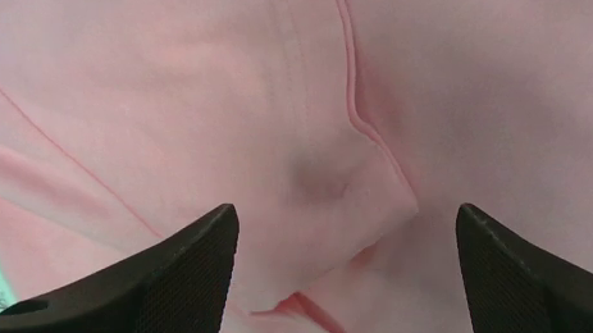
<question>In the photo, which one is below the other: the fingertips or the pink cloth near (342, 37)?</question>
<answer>the fingertips</answer>
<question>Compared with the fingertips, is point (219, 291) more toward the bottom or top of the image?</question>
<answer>bottom</answer>
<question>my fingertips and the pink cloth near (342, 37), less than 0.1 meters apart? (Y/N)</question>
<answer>Y</answer>
